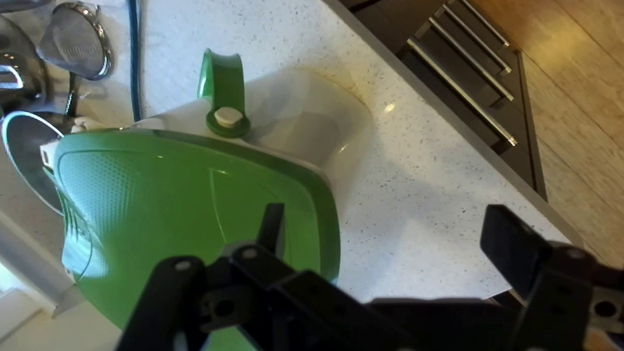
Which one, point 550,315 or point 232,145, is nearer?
point 550,315

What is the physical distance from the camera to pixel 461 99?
421 millimetres

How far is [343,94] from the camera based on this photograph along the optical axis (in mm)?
373

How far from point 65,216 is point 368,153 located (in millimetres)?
298

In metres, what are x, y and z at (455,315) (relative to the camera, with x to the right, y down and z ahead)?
(0.035, 0.035, 0.091)

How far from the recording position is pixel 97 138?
231 millimetres

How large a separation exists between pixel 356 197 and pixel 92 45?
403 millimetres

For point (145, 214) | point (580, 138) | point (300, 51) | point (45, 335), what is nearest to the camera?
point (145, 214)

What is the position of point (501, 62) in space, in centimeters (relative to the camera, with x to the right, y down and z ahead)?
(34.4, -20.7, 67.0)

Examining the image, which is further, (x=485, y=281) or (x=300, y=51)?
(x=485, y=281)

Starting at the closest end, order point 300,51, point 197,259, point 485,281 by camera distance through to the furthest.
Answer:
1. point 197,259
2. point 300,51
3. point 485,281

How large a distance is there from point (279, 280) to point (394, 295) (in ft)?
1.519

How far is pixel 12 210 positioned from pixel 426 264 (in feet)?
2.335

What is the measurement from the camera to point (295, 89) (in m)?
0.345

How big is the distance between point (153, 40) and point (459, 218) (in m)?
0.428

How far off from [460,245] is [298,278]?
1.261 ft

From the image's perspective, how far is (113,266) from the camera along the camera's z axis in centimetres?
28.4

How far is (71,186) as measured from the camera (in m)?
0.257

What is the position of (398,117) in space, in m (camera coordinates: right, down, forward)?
(0.091, -0.060, 0.385)

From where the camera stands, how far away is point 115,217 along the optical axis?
255 mm

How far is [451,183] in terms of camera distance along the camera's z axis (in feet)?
1.302

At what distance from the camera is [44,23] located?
525mm

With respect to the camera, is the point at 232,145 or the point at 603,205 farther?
the point at 603,205
